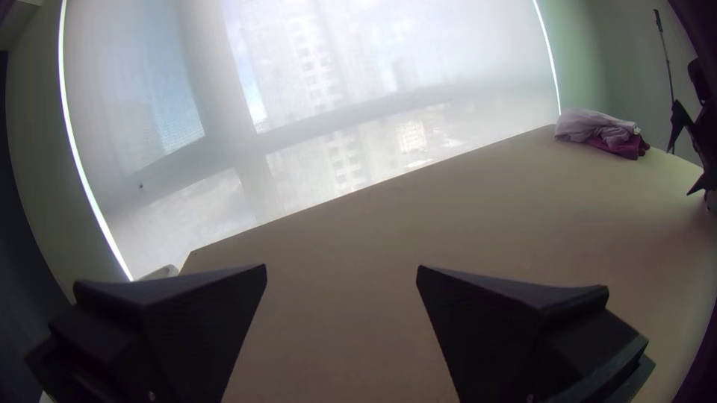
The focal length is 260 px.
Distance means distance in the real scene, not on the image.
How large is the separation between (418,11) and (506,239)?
2.320ft

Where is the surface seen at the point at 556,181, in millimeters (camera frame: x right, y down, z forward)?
(363, -42, 319)

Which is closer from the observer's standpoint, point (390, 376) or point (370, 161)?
point (390, 376)

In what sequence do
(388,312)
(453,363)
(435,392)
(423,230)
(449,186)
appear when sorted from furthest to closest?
(449,186) → (423,230) → (388,312) → (435,392) → (453,363)

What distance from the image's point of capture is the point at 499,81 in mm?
726

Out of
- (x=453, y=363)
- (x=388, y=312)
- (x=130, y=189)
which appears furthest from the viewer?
(x=130, y=189)

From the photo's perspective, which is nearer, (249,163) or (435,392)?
(435,392)

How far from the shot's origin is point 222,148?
611 mm

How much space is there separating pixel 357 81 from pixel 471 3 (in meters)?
0.56

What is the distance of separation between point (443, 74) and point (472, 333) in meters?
0.80

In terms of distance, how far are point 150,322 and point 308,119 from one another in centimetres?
64.9

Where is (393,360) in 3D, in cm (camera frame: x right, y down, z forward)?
(4.1, 11.9, 17.2)

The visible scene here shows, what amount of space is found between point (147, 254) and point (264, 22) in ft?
2.50

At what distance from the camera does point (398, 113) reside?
2.256 feet

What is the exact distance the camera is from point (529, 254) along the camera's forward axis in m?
0.22

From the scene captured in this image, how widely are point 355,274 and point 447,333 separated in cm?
20.7

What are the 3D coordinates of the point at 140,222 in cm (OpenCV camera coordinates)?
(-60.8, 4.9, 60.9)

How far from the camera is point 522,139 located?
542mm

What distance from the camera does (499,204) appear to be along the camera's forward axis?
32.2 centimetres

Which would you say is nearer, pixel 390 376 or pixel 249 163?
pixel 390 376

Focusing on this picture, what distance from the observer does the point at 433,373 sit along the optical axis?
0.489ft

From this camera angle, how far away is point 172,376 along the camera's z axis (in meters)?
0.04

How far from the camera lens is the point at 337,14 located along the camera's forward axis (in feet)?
1.80
